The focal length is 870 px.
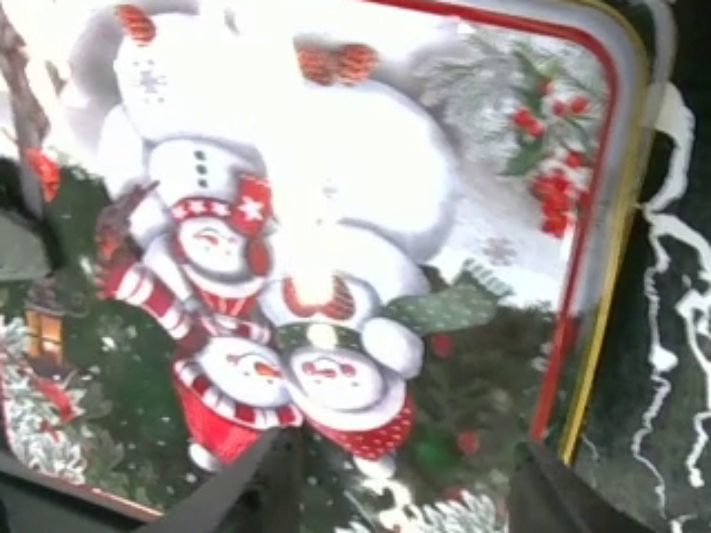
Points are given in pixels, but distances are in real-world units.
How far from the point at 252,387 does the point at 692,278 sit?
121 mm

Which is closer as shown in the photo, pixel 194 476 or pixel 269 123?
pixel 269 123

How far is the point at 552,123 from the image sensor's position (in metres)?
0.171

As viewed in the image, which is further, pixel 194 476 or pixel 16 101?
pixel 194 476

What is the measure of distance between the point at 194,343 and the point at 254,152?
0.202ft

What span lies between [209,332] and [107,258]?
0.035 metres

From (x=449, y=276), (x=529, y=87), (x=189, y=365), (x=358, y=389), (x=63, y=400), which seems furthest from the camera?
(x=63, y=400)

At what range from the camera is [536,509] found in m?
0.101

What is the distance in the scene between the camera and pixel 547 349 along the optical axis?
19.0 centimetres

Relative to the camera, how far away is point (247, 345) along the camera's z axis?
232mm

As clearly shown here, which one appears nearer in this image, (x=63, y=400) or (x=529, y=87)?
(x=529, y=87)

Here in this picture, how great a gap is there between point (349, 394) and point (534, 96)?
3.58 inches

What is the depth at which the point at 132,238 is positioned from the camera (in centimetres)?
23.6

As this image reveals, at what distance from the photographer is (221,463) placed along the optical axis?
0.832 feet

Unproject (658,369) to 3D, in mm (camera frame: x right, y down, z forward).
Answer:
(85, 29, 237)

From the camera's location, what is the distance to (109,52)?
21.5cm

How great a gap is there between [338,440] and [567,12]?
12.2 centimetres

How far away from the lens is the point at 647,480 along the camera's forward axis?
251mm

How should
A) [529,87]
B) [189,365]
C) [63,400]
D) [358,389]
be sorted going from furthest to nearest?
1. [63,400]
2. [189,365]
3. [358,389]
4. [529,87]

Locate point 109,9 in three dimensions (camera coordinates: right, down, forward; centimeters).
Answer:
(-5.7, -5.9, 21.0)

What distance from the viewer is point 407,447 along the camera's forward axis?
0.718ft

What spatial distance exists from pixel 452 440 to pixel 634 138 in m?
0.086

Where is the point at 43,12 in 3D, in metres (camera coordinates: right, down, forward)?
(-0.075, -0.061, 0.219)
